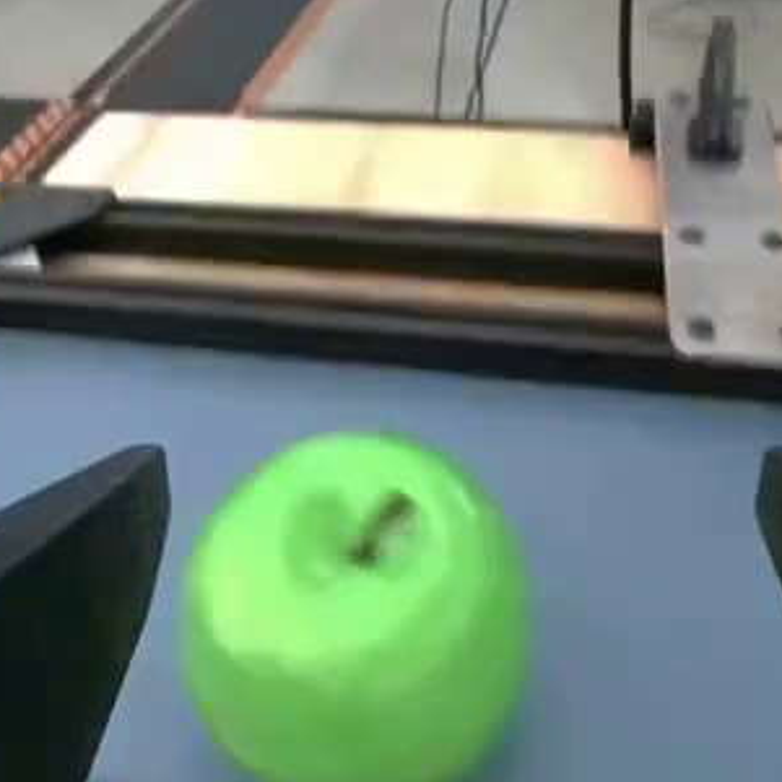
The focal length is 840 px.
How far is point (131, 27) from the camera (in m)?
2.417
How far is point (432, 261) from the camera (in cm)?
32.0
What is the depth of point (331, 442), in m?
0.186
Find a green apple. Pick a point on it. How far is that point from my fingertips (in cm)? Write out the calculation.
Where the fingertips would meet: pixel (464, 493), depth ≈ 11.0 cm
Green apple: pixel (359, 588), depth ≈ 16.4 cm
Forward = object depth - fingertip depth = 16.4 - 11.0 = 5.4 cm
Right of the fingertips ≈ -1.5 cm
Down from the fingertips ≈ 2.8 cm
Straight-line distance = sqrt(forward^2 + right^2 + down^2) = sqrt(5.4^2 + (-1.5)^2 + 2.8^2) = 6.3 cm
